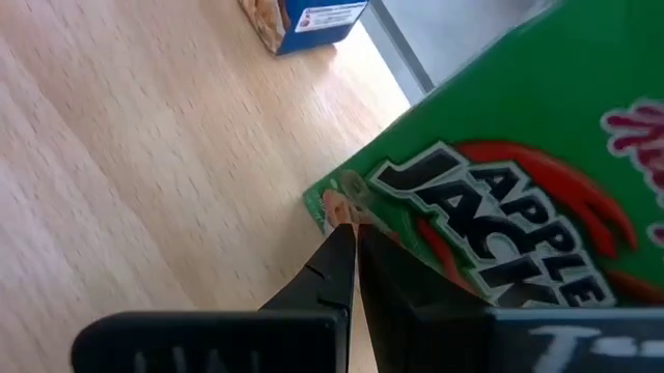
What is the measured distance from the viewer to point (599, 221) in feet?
0.222

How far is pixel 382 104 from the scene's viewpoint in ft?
0.556

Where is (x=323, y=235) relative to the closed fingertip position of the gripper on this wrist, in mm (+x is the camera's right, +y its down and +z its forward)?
(-13, 1, 28)

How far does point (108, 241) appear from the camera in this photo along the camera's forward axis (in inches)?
4.20

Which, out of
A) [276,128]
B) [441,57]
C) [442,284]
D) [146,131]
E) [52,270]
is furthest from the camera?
[441,57]

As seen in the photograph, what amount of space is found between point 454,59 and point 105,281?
1777 mm

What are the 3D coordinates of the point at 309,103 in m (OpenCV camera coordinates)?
(-0.009, -0.038, 0.152)

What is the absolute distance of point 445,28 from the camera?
1.661 m

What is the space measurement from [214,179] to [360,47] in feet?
0.338

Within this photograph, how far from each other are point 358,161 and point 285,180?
0.043m

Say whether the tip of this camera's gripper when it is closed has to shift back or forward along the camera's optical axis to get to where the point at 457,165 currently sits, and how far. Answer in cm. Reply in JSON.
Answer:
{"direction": "back", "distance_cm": 2.8}

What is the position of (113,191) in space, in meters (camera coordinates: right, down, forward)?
(-0.072, 0.001, 0.111)

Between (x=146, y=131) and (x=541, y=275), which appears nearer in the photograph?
(x=541, y=275)

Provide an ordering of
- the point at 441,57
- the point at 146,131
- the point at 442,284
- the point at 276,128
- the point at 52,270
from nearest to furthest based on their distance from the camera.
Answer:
the point at 442,284, the point at 52,270, the point at 146,131, the point at 276,128, the point at 441,57

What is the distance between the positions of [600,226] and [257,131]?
0.114 m

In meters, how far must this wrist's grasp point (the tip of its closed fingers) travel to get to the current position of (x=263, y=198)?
0.045

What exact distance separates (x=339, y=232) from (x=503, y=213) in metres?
0.043

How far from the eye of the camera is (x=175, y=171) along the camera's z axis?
121 mm

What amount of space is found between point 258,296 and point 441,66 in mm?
1648

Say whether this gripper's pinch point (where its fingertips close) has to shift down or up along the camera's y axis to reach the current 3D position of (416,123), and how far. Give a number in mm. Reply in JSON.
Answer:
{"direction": "up", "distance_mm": 34}

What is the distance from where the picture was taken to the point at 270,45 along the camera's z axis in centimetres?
14.5

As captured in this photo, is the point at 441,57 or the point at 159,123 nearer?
the point at 159,123

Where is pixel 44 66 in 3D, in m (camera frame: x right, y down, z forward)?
(-0.096, -0.041, 0.113)

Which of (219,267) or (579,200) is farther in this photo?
(219,267)

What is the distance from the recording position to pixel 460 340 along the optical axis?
4.1 centimetres

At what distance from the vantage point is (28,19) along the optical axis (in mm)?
115

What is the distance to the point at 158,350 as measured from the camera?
0.035 meters
